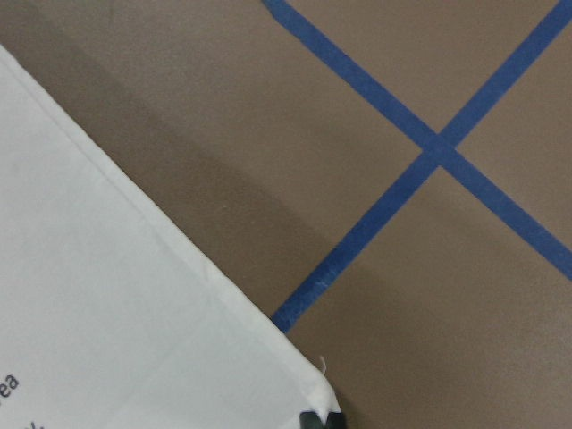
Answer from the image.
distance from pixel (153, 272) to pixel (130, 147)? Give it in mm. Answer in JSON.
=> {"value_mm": 61}
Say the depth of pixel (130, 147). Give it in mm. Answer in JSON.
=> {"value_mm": 199}
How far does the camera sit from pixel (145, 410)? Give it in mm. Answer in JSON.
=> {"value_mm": 184}
